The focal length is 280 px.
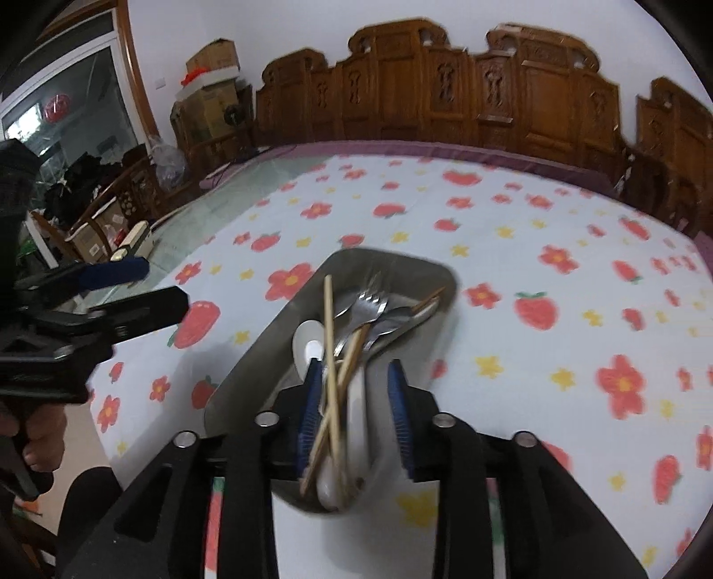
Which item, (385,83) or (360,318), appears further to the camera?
(385,83)

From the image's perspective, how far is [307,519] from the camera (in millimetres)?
145

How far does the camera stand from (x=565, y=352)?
0.195 metres

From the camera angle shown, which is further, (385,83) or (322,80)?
(322,80)

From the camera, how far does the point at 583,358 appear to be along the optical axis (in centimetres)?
18.5

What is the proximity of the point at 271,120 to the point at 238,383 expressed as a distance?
1.882 m

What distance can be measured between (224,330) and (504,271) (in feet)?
1.071

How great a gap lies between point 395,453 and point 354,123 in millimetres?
1494

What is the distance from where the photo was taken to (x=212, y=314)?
31.4 centimetres

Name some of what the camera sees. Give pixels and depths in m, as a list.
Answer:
- white spoon (310, 338): 0.232 m
- steel tray (401, 263): 0.243 m
- fork (367, 303): 0.232 m

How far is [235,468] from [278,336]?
16.8 cm

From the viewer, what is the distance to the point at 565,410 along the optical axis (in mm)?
160

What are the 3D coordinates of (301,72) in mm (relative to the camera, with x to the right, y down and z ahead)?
(-320, -1361, 1194)

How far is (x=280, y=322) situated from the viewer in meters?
0.217

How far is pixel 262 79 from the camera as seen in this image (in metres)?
1.342

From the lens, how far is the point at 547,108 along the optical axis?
2.317 feet

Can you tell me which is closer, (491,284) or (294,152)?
(491,284)

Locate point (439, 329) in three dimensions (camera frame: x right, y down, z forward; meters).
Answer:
(0.076, 0.026, 0.239)
